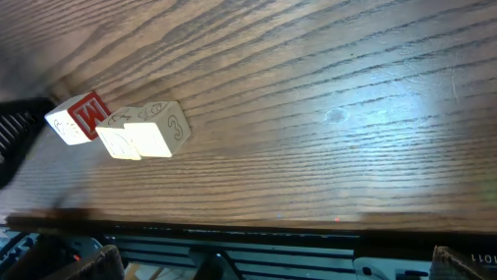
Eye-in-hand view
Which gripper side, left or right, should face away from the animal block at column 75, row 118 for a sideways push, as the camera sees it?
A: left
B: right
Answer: B
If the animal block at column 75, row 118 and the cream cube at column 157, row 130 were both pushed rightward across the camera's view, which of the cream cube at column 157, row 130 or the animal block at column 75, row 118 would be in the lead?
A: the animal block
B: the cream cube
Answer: B
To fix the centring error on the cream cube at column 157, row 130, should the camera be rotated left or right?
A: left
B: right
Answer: A
